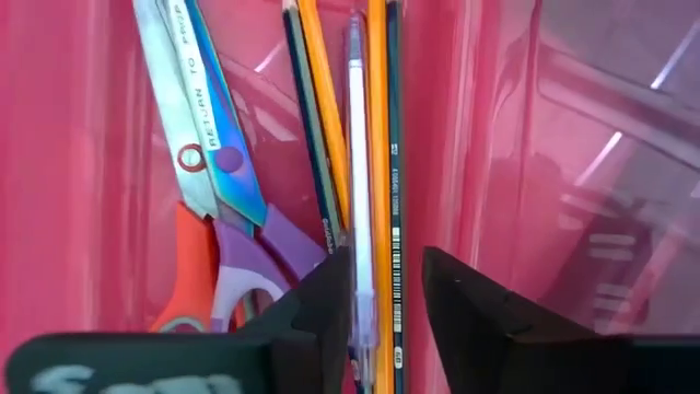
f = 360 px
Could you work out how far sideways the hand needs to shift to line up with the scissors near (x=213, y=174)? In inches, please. 2.5 in left
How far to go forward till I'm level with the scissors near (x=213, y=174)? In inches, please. approximately 1.2 in
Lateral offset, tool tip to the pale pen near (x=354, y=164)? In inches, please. 0.4 in left
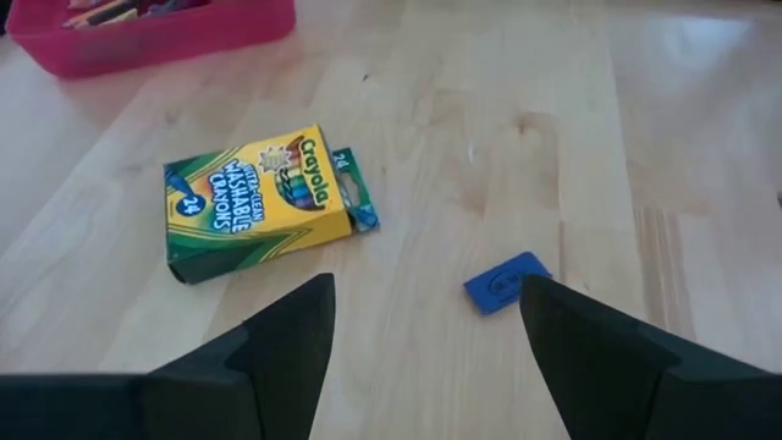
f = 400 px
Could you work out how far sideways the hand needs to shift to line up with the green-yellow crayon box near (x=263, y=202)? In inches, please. 3.4 in left
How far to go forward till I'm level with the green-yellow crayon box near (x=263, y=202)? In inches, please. approximately 4.7 in
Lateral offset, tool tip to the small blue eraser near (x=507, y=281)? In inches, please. 2.1 in right
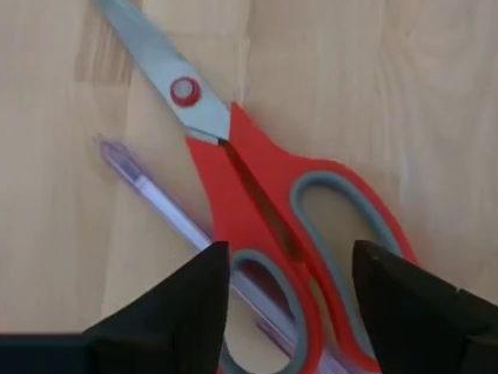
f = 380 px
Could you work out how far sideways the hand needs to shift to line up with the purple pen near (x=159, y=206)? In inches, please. 1.9 in left
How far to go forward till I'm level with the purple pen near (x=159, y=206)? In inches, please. approximately 1.7 in
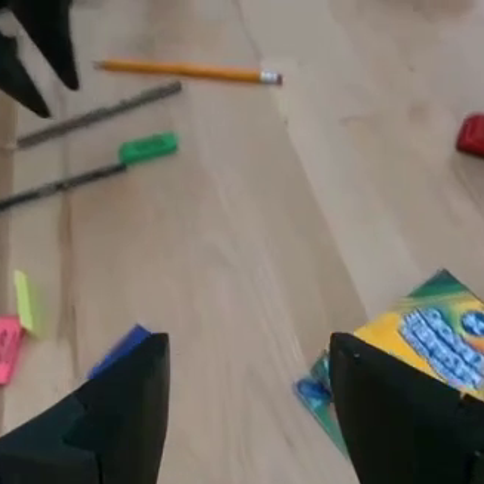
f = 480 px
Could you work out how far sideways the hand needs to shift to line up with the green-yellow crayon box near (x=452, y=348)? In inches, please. 5.1 in right
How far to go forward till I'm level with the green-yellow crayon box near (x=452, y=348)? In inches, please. approximately 5.5 in
